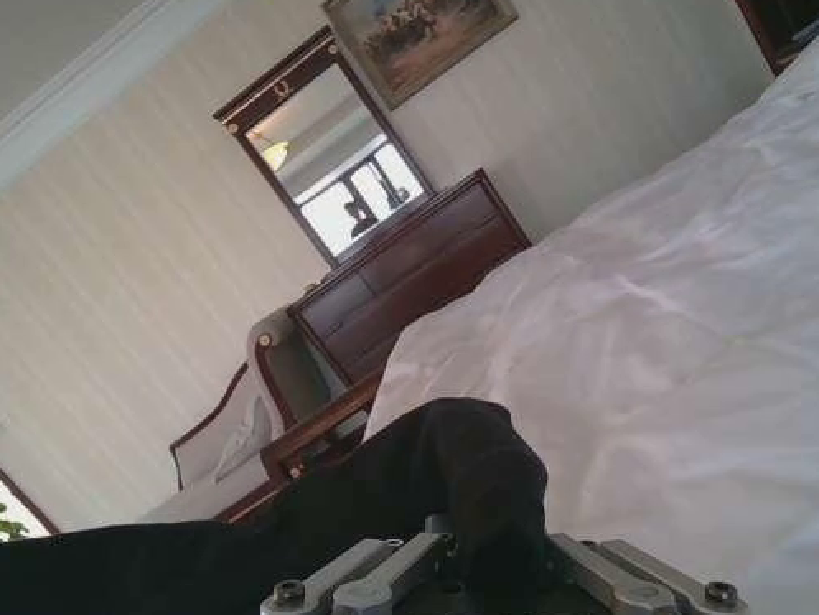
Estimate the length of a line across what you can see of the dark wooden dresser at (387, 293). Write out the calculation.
Actual size: about 113.5 cm
Endpoints: (319, 350), (500, 200)
Size in pixels = sqrt((500 - 319)^2 + (350 - 200)^2) = 235 px
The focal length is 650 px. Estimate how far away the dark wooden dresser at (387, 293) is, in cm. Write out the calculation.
Distance = focal length * actual size / size in pixels = 650 * 113.5 / 235 = 313.9 cm
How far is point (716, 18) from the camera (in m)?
3.28
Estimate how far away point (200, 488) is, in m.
3.25
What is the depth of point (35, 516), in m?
3.85
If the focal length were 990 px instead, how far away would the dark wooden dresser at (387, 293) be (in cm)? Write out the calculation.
Distance = focal length * actual size / size in pixels = 990 * 113.5 / 235 = 478.1 cm
